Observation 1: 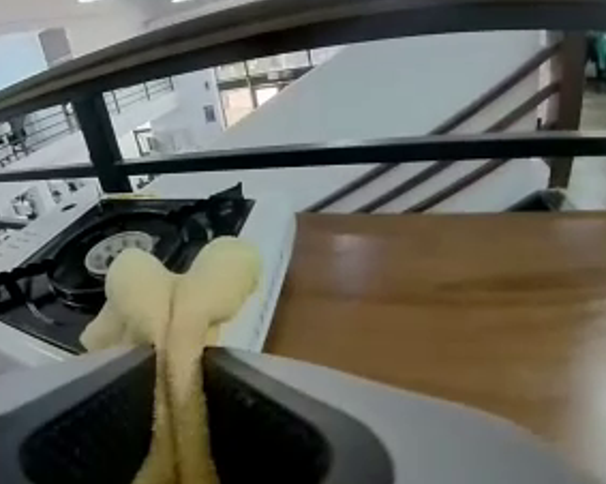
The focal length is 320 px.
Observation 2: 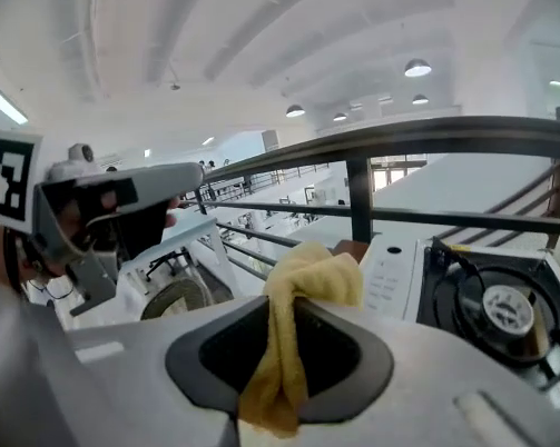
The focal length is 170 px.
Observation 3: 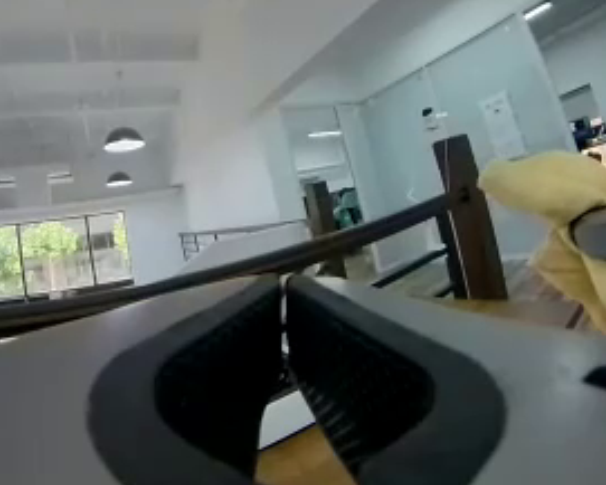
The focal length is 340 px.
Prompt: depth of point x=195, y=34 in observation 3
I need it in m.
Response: 3.96 metres

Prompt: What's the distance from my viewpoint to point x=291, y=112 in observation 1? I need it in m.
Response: 1.95 metres

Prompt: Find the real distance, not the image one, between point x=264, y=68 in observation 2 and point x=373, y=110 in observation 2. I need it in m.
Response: 3.74 metres

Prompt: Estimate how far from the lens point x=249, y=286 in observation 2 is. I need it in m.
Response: 1.24 metres

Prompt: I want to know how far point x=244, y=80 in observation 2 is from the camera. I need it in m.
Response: 3.88 metres

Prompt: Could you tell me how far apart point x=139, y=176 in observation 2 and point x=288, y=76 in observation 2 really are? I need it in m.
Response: 5.65 metres

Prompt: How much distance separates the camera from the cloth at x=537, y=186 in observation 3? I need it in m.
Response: 0.18 metres

